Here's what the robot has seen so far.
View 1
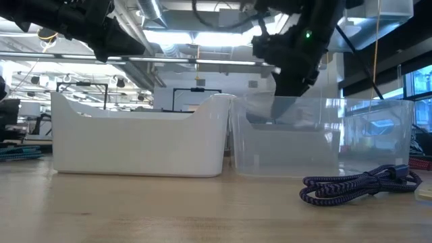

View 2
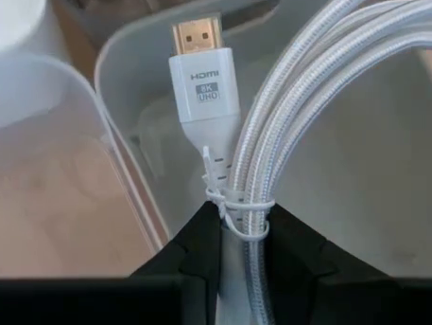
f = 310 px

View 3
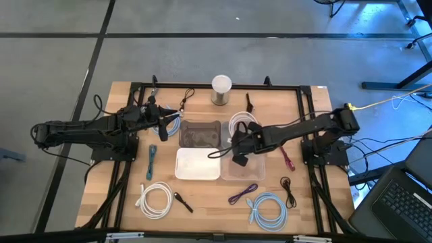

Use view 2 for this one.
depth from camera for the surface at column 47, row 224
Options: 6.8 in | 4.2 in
6.8 in
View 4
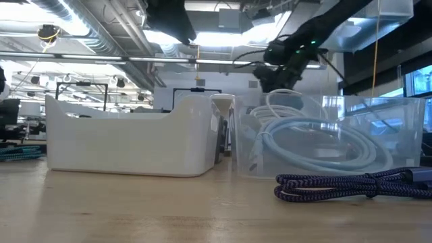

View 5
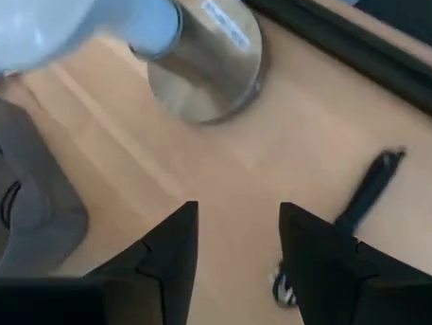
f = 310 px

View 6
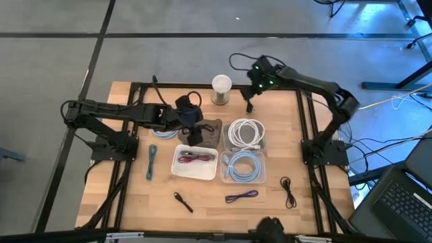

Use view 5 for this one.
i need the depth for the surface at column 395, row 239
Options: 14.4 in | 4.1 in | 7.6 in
7.6 in
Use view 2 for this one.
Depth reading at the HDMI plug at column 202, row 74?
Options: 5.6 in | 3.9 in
3.9 in
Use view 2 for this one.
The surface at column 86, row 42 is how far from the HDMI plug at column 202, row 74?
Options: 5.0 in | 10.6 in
5.0 in
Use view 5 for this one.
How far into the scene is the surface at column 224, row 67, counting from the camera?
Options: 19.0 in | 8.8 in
8.8 in
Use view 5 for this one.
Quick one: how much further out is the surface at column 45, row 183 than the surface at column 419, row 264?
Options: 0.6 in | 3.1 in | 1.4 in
3.1 in
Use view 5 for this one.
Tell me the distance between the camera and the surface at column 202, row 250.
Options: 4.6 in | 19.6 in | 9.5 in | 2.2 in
9.5 in
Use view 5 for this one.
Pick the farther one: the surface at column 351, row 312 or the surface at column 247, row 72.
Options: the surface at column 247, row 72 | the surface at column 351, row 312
the surface at column 247, row 72
